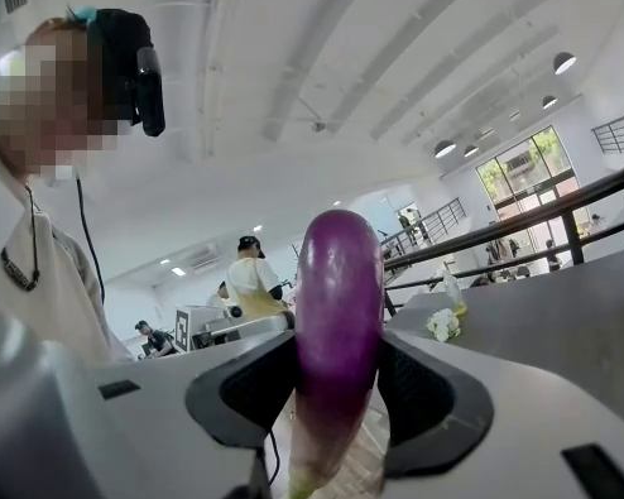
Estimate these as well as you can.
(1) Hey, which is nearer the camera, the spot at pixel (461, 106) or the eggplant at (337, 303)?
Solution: the eggplant at (337, 303)
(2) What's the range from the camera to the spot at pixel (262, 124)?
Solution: Somewhere near 2.76 m.
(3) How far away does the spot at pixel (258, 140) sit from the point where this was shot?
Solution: Approximately 3.07 m.
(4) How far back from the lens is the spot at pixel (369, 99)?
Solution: I'd say 3.09 m.
